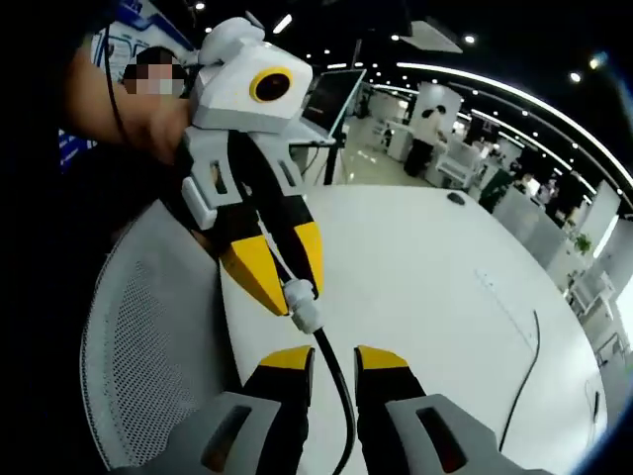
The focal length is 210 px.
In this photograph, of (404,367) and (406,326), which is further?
(406,326)

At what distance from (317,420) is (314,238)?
0.22 meters

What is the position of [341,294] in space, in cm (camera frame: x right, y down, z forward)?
(2.8, 8.3, 35.1)

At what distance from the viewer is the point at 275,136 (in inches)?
5.72

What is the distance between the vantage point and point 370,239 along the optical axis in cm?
48.1

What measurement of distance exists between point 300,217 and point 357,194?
21.63 inches

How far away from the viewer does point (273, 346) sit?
25.9 centimetres

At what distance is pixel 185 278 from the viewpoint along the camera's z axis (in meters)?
0.25

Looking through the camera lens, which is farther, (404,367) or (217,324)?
(217,324)

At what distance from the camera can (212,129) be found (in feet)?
0.35

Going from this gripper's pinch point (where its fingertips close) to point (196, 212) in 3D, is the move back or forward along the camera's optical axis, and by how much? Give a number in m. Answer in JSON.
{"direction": "back", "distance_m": 0.028}

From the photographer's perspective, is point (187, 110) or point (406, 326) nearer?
point (187, 110)

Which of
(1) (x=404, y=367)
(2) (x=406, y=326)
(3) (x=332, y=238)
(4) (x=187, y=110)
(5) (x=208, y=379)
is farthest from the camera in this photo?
(3) (x=332, y=238)

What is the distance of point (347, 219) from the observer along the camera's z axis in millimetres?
532

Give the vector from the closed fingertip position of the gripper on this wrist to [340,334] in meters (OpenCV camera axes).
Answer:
(0.019, 0.071, 0.167)

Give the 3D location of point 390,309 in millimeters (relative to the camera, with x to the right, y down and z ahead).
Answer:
(113, 110, 342)

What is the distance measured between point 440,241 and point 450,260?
0.254 ft

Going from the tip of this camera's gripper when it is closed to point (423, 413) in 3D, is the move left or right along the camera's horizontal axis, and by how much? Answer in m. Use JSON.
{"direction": "right", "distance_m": 0.026}

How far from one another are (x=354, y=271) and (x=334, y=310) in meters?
0.10

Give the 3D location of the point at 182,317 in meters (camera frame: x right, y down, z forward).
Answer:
(-0.185, 0.092, 0.214)

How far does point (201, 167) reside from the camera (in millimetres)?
97

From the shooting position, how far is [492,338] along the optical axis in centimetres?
30.7

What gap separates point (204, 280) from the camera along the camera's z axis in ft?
0.97

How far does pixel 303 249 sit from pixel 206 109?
10.9 centimetres

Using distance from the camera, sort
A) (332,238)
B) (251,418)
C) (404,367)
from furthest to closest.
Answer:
1. (332,238)
2. (404,367)
3. (251,418)

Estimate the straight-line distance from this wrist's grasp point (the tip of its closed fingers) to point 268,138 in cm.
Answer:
15.2

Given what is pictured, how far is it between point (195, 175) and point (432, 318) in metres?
0.40
